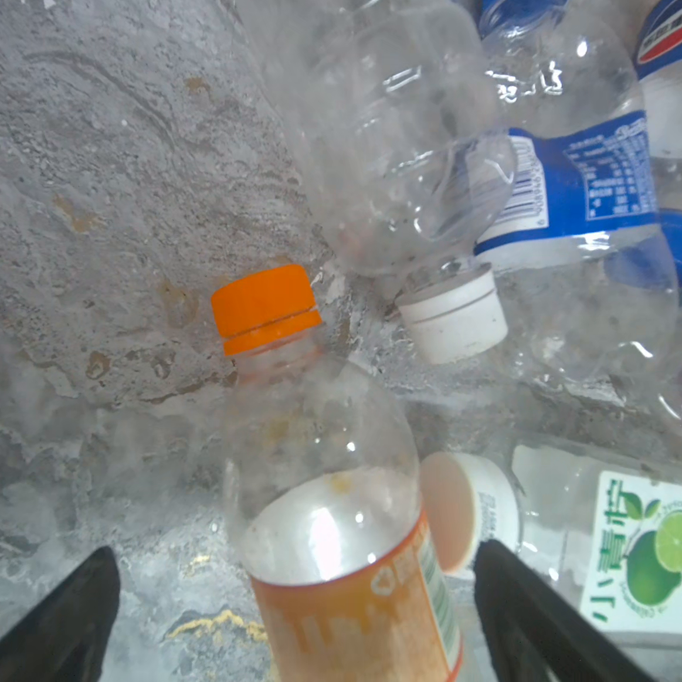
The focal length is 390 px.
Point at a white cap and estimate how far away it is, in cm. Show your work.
Position in the image: (454, 321)
Opposite edges: (445, 290), (469, 356)
Apparent span = sqrt((469 - 445)**2 + (356 - 290)**2) = 70 px
Real span ~ 2.2 cm
Distance = focal length * real span / apparent span = 390 * 2.2 / 70 = 12.3 cm
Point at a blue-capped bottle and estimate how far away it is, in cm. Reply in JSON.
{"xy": [575, 250], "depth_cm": 13.4}
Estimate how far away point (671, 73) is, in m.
0.157
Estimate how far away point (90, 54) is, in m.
0.135
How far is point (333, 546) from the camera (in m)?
0.098
